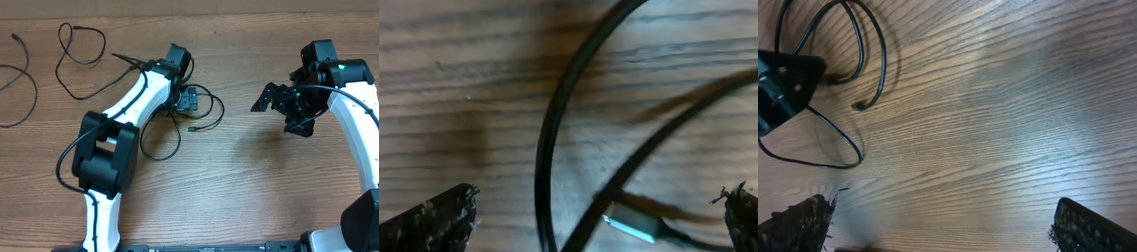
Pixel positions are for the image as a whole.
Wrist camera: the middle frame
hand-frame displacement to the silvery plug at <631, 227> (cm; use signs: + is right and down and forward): 1.3, 2.2, 0.6
